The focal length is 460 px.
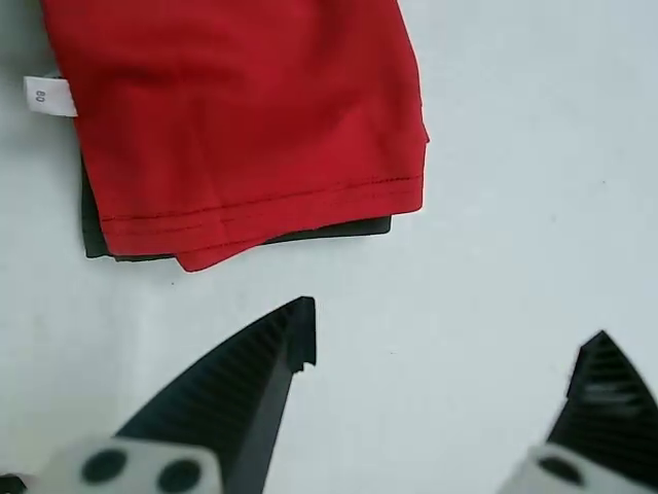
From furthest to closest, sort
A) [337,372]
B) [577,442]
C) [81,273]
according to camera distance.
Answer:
[337,372]
[81,273]
[577,442]

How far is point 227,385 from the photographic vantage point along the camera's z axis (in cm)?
9.6

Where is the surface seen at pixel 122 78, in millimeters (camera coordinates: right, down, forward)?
(-85, -67, 184)

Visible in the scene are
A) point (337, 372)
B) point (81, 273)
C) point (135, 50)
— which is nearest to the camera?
point (135, 50)

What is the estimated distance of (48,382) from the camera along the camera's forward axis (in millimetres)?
233

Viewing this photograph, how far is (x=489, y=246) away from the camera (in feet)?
0.94

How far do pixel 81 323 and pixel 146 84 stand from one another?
0.12 metres

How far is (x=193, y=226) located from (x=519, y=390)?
0.775ft

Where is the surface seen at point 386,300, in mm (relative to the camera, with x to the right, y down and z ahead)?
(28, 31, 276)

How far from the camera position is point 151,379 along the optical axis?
0.25 metres

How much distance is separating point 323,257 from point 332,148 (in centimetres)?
7.1

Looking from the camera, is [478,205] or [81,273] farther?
[478,205]

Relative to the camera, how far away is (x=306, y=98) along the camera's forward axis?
210 millimetres

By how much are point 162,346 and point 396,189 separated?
0.15m

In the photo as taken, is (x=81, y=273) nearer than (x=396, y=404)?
Yes

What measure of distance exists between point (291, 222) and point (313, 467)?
15.9cm

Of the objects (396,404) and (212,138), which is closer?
(212,138)

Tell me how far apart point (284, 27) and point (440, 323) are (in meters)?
0.19

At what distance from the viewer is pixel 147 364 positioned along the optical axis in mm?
245

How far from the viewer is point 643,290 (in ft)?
1.06

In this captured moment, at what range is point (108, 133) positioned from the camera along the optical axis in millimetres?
192

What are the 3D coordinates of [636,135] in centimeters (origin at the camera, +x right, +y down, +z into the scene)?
(19.3, -7.2, 30.0)

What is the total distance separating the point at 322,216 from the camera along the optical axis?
0.21 m
